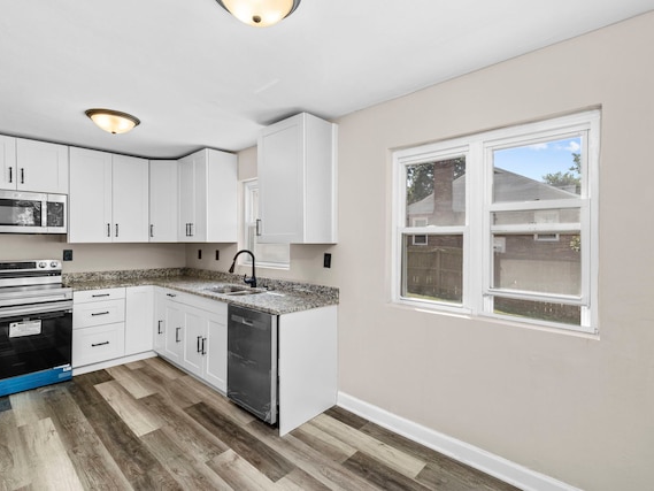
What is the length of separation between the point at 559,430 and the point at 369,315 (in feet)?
4.21

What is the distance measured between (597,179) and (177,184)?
404cm

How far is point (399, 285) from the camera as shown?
2475mm

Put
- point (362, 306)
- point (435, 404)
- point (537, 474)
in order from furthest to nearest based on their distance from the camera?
point (362, 306)
point (435, 404)
point (537, 474)

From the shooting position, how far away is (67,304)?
10.8ft

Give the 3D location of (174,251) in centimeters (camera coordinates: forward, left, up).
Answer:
(475, 208, -8)

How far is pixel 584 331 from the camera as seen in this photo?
167cm

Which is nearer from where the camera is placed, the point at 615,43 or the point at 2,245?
the point at 615,43

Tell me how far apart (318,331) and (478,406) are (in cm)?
118

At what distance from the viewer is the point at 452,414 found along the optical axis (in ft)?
6.83

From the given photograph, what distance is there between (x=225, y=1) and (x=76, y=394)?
3266 mm

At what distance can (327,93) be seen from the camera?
91.6 inches

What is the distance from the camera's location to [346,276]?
2.70 metres

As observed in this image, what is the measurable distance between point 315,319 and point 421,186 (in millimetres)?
1241

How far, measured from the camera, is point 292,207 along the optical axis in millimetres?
2653

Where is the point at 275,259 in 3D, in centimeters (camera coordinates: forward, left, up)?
(356, 53, -14)

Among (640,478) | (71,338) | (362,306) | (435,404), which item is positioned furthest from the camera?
(71,338)

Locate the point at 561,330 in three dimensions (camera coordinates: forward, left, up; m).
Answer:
(1.72, -1.23, -0.44)

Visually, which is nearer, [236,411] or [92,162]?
[236,411]

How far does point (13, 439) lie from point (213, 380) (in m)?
1.27

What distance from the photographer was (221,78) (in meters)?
2.14

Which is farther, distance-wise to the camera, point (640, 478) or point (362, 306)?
point (362, 306)

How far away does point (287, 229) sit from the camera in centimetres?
269
